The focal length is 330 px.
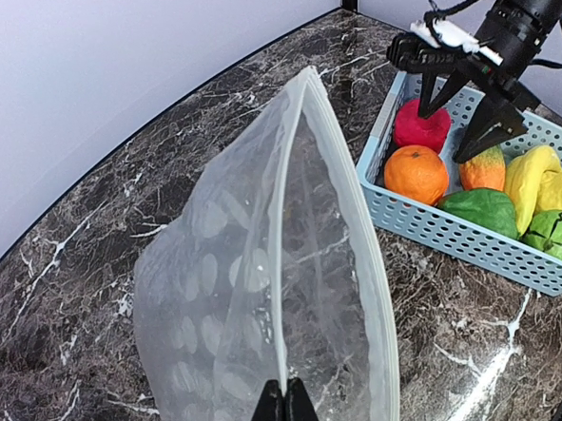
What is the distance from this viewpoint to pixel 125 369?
31.1 centimetres

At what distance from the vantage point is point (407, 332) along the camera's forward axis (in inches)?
11.85

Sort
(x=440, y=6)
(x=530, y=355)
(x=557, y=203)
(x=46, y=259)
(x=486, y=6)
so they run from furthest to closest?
(x=440, y=6) > (x=486, y=6) > (x=46, y=259) > (x=557, y=203) > (x=530, y=355)

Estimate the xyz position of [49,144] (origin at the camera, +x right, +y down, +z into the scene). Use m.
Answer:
(-0.364, -0.106, 0.419)

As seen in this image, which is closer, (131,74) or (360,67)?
(131,74)

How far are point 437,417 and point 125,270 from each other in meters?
0.395

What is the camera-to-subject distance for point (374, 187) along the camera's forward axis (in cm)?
29.9

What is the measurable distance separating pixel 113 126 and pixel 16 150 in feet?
0.565

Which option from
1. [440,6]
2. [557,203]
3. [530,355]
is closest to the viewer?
[530,355]

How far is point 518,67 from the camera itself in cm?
21.1

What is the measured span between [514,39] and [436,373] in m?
0.318

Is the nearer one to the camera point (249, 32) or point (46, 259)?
point (46, 259)

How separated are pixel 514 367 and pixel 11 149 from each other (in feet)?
2.351

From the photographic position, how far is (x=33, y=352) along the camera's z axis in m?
0.326

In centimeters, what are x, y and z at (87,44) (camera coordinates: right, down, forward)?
(-28.2, -24.6, 37.8)

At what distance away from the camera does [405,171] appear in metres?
0.326

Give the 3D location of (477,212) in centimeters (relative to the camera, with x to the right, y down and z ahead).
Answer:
(19.8, 0.1, 28.8)

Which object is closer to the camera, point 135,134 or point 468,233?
point 468,233

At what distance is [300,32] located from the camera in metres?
0.607

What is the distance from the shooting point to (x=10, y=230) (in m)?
0.427

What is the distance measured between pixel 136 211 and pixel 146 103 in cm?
21.4

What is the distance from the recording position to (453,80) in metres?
0.296

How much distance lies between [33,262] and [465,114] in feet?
2.189
